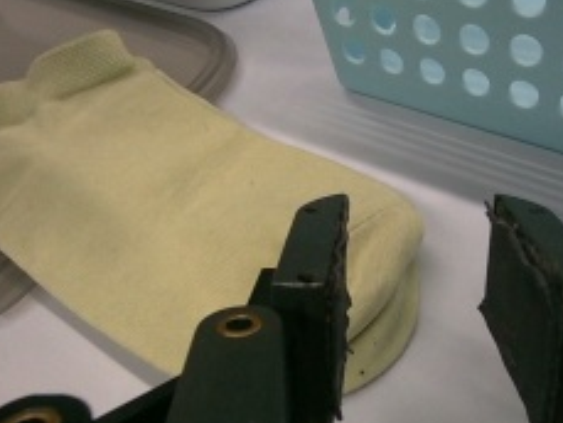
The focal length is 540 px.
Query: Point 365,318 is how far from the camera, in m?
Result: about 0.132 m
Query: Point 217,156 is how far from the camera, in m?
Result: about 0.187 m
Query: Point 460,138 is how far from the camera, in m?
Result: about 0.170 m
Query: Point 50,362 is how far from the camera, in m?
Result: about 0.164 m
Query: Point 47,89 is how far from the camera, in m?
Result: about 0.216 m
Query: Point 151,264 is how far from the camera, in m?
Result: about 0.166 m
